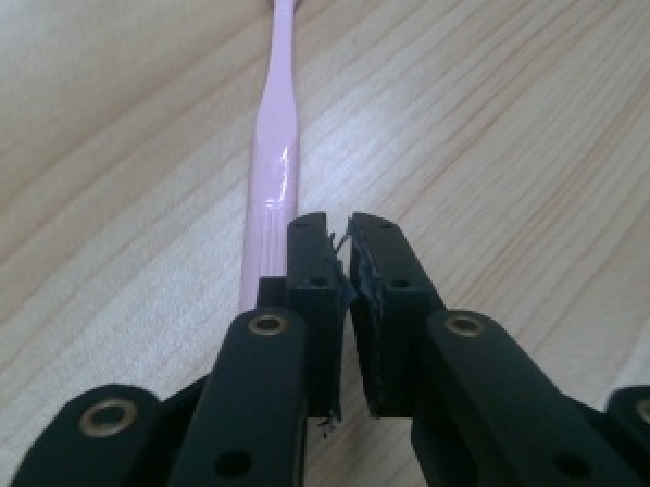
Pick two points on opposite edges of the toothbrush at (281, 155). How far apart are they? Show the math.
Actual span ≈ 1.3 cm
Opposite edges: (253, 154), (299, 157)
Span in the image = sqrt((299 - 253)^2 + (157 - 154)^2) = 46 px
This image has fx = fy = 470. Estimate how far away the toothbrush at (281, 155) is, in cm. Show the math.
Distance from the camera = focal length * actual span / span in the image = 470 * 1.3 / 46 = 13.3 cm
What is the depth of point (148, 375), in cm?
11.0
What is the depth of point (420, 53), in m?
0.149
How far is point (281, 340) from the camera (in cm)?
7.2
